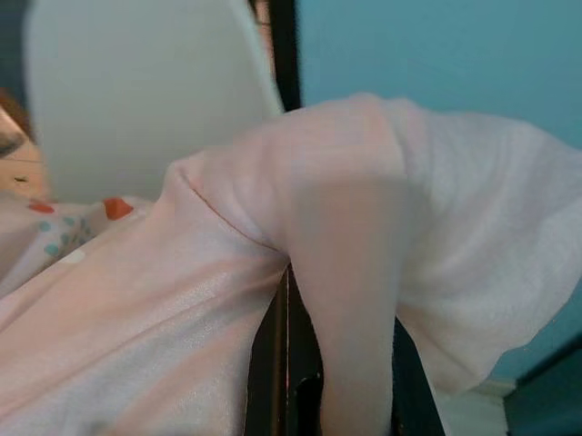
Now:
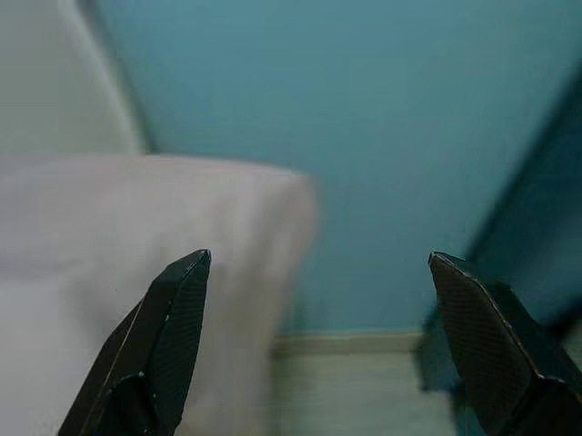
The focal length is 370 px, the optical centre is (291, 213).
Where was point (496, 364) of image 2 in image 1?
on the gripper
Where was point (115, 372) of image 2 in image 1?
on the gripper
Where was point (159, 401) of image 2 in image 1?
on the gripper
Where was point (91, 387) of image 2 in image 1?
on the gripper
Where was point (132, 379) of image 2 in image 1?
on the gripper
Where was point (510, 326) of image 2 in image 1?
on the gripper
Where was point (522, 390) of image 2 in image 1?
on the gripper
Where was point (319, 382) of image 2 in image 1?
hidden
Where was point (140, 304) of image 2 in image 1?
on the gripper
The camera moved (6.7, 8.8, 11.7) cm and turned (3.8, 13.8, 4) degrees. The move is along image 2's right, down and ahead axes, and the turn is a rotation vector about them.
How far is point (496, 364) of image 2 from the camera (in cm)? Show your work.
Same point in image 1: it moves with the camera, so can't triangulate
Estimated depth ≈ 7.7 cm
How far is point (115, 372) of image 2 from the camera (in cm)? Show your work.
Same point in image 1: it moves with the camera, so can't triangulate
Estimated depth ≈ 6.7 cm
